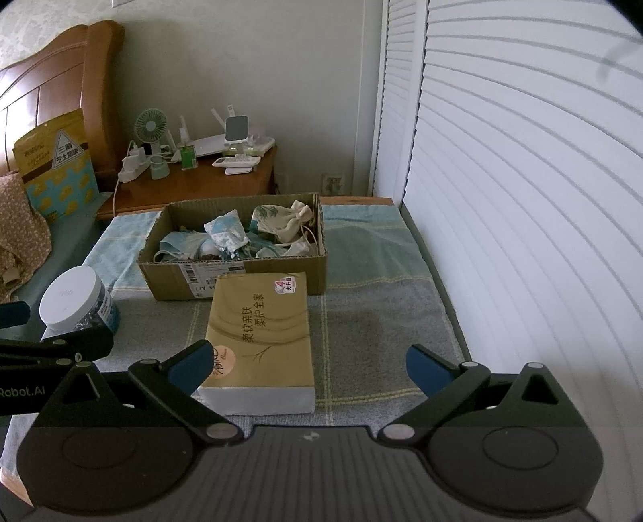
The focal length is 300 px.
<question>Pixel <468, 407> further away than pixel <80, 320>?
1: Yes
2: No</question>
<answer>2</answer>
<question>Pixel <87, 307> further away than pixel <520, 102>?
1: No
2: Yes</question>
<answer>2</answer>
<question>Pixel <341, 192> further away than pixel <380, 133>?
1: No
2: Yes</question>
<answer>2</answer>
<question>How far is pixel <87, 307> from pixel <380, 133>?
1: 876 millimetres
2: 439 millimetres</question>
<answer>1</answer>
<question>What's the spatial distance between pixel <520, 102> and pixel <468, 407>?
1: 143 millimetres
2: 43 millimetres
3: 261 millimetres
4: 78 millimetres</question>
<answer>3</answer>
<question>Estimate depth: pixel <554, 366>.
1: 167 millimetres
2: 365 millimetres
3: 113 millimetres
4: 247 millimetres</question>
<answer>1</answer>
